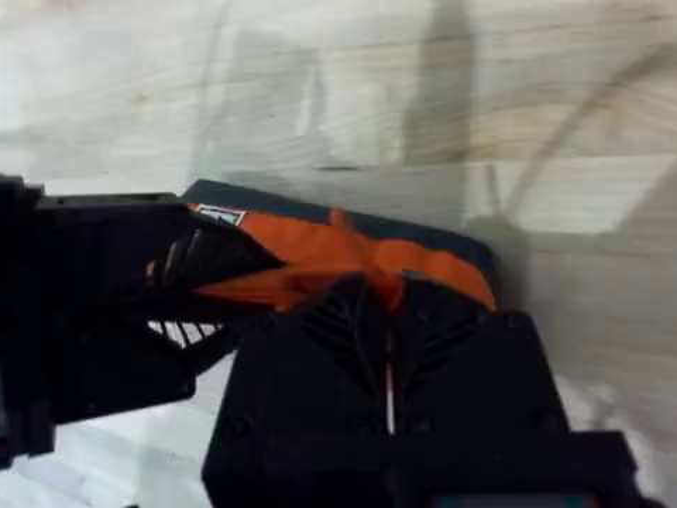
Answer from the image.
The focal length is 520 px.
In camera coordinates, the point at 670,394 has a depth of 227 millimeters.
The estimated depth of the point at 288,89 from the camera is 315 millimeters.
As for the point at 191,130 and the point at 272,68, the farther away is the point at 191,130.
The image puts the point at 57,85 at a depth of 440 millimeters.
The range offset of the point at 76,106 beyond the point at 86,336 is 227 millimeters.
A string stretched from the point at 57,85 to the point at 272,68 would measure 226 millimeters.
